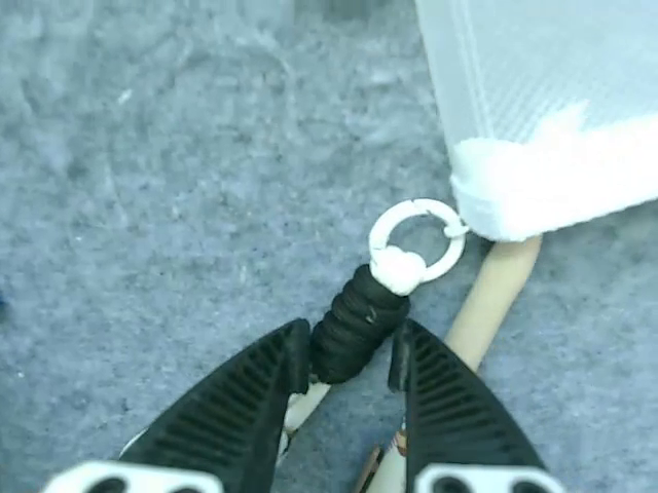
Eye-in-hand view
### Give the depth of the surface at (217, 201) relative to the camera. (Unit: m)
Approximately 0.117 m.

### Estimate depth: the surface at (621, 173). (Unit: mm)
Approximately 102 mm.

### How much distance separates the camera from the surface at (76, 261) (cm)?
Approximately 12.5 cm.

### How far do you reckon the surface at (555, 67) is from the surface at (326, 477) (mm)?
Approximately 133 mm.

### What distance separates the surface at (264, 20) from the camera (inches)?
Approximately 4.0 in.

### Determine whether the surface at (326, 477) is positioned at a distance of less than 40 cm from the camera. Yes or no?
Yes.

